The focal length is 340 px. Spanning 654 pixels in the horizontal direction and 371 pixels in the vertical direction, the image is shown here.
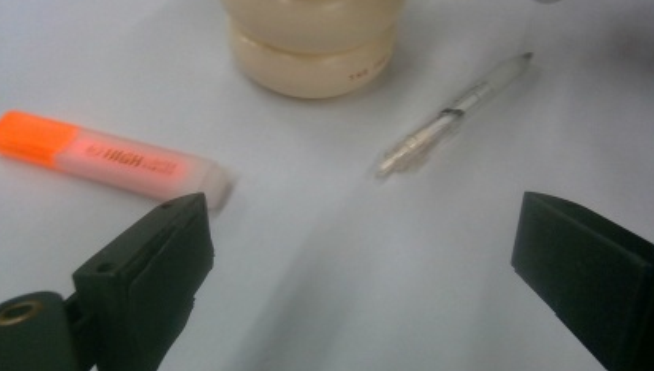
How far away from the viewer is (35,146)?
167mm

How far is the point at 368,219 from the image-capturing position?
171 millimetres

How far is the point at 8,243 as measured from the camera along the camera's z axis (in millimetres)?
155

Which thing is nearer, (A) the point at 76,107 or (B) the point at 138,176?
(B) the point at 138,176

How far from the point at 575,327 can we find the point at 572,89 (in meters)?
0.211

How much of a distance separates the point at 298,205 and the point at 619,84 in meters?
0.234

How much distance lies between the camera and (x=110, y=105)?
0.197 meters

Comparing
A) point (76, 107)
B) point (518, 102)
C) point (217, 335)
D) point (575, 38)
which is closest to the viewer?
point (217, 335)

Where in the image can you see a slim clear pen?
[455, 114]

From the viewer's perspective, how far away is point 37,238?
0.157 meters

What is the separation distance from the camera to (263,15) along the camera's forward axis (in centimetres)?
16.0

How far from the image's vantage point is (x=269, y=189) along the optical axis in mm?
176

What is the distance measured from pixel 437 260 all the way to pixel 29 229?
0.627ft

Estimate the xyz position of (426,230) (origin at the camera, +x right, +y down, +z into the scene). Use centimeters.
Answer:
(4.9, 2.2, 16.9)

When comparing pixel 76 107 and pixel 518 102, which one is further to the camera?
pixel 518 102

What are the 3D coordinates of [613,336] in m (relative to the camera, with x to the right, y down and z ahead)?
(0.054, 0.028, 0.064)

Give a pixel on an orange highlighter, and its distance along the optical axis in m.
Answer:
[111,159], 0.164 m

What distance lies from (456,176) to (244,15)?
0.136 meters

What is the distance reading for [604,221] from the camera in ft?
0.238
